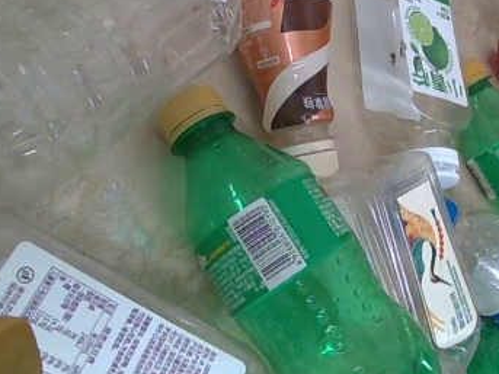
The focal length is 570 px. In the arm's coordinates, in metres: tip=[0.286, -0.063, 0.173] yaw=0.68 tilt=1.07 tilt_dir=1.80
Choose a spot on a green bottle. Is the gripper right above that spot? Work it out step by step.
Green bottle: at (352, 361)
Spot straight below the gripper: (79, 365)
Offset right in the image: about 0.089 m
Offset up in the image: about 0.004 m
Image right, in the arm's axes = (cos(yaw), sin(yaw)) = (cos(0.68), sin(0.68)) = (0.778, 0.629)
Image up, in the arm's axes = (-sin(yaw), cos(yaw)) = (-0.629, 0.778)
Move = offset right * image right + offset up * image up = 0.089 * (0.778, 0.629) + 0.004 * (-0.629, 0.778) = (0.067, 0.059) m
Goal = tip + move = (0.286, -0.063) + (0.067, 0.059) = (0.353, -0.004) m
Length of the move = sqrt(0.067^2 + 0.059^2) = 0.089 m
Lined up (within 0.02 m)? 0.089 >= 0.02, so no
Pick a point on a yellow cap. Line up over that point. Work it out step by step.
Yellow cap: at (194, 104)
Spot straight below the gripper: (79, 365)
Offset right in the image: about 0.033 m
Offset up in the image: about 0.108 m
Image right, in the arm's axes = (cos(yaw), sin(yaw)) = (cos(0.68), sin(0.68)) = (0.778, 0.629)
Image up, in the arm's axes = (-sin(yaw), cos(yaw)) = (-0.629, 0.778)
Move = offset right * image right + offset up * image up = 0.033 * (0.778, 0.629) + 0.108 * (-0.629, 0.778) = (-0.042, 0.105) m
Goal = tip + move = (0.286, -0.063) + (-0.042, 0.105) = (0.244, 0.042) m
Length of the move = sqrt((-0.042)^2 + 0.105^2) = 0.113 m
Already lined up (within 0.02 m)? 0.113 >= 0.02, so no
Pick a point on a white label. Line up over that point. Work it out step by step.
White label: at (450, 310)
Spot straight below the gripper: (79, 365)
Offset right in the image: about 0.158 m
Offset up in the image: about 0.029 m
Image right, in the arm's axes = (cos(yaw), sin(yaw)) = (cos(0.68), sin(0.68)) = (0.778, 0.629)
Image up, in the arm's axes = (-sin(yaw), cos(yaw)) = (-0.629, 0.778)
Move = offset right * image right + offset up * image up = 0.158 * (0.778, 0.629) + 0.029 * (-0.629, 0.778) = (0.105, 0.122) m
Goal = tip + move = (0.286, -0.063) + (0.105, 0.122) = (0.391, 0.059) m
Length of the move = sqrt(0.105^2 + 0.122^2) = 0.161 m
Already lined up (within 0.02 m)? 0.161 >= 0.02, so no
